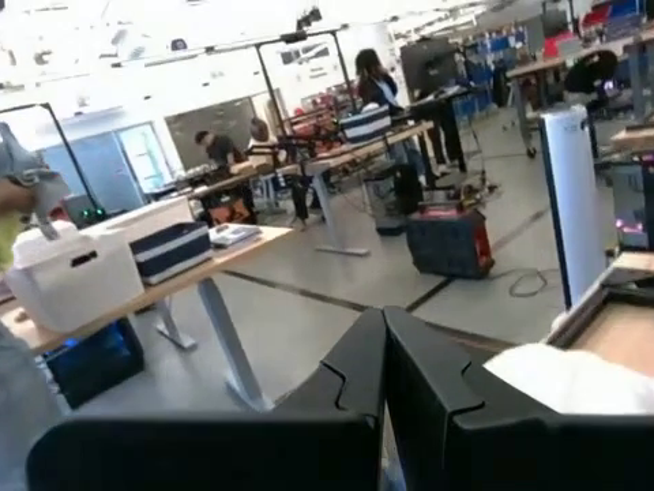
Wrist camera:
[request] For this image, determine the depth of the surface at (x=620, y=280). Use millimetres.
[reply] Around 692 millimetres.
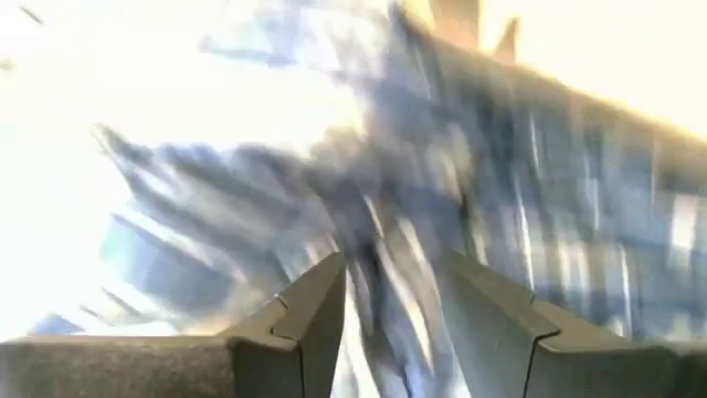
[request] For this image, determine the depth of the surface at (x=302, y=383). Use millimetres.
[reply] Around 56 millimetres.
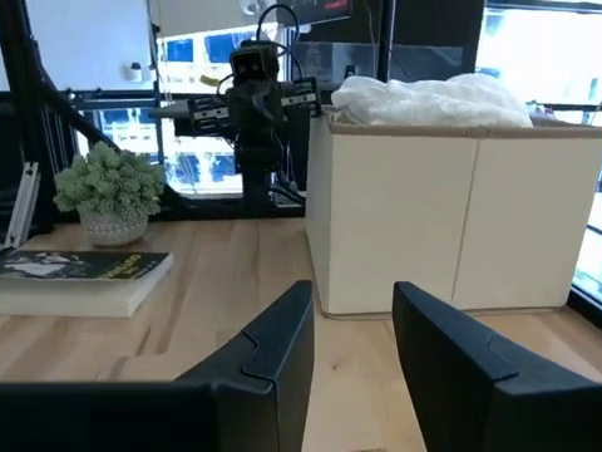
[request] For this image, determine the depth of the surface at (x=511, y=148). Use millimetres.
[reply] Around 417 millimetres.
